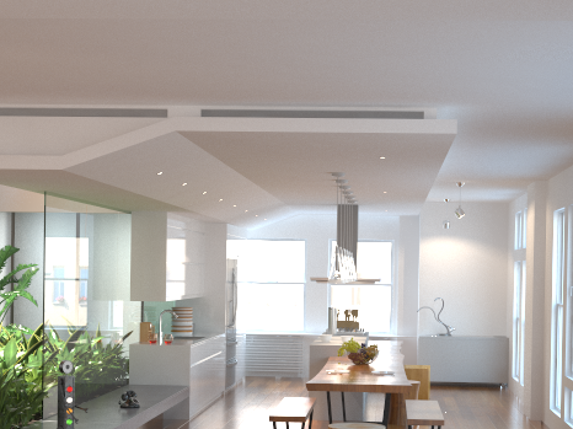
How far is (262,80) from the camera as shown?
6219 mm

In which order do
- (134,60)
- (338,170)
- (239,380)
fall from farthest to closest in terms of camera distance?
(239,380), (338,170), (134,60)

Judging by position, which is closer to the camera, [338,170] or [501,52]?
[501,52]

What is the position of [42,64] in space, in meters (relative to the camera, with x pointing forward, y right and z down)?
(5.90, -1.29, -0.79)

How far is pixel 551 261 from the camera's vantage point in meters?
11.7

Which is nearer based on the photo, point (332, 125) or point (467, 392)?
point (332, 125)

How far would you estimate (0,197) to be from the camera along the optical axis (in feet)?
41.9

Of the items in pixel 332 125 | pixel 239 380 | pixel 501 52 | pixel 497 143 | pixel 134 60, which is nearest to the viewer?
pixel 501 52

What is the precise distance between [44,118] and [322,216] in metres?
9.87

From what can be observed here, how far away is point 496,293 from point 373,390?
7.49 m

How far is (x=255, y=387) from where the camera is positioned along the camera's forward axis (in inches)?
598

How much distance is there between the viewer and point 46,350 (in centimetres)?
911

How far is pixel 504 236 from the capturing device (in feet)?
52.9

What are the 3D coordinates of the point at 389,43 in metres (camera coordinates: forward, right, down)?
(5.15, 0.48, -0.80)

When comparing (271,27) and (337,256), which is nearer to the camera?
(271,27)

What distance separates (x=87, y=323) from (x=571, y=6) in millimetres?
7191

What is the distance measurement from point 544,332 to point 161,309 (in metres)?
4.73

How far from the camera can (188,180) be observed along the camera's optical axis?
9.44 meters

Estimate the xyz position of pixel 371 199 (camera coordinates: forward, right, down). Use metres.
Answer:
(13.23, 1.04, -0.18)

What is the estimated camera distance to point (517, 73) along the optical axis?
5805 mm

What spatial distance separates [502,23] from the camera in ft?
15.4

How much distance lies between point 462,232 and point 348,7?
12301 millimetres

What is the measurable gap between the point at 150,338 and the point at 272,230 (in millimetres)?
5144
